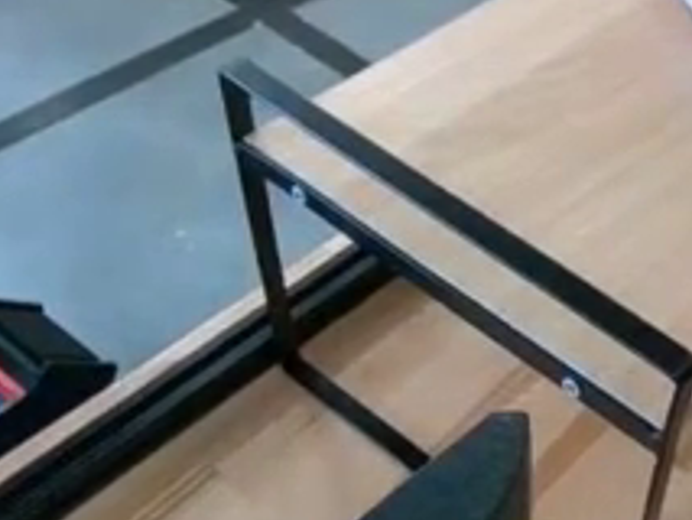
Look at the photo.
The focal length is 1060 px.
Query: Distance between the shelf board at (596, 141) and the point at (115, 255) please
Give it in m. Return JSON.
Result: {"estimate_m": 1.505}
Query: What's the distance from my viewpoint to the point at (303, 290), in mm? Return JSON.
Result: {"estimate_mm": 534}
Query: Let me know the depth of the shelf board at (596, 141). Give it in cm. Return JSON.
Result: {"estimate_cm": 40.7}
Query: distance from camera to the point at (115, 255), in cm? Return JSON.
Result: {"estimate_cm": 183.8}
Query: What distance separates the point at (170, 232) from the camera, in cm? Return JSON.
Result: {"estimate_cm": 187.0}
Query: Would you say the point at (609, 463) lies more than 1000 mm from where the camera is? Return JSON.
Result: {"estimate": false}
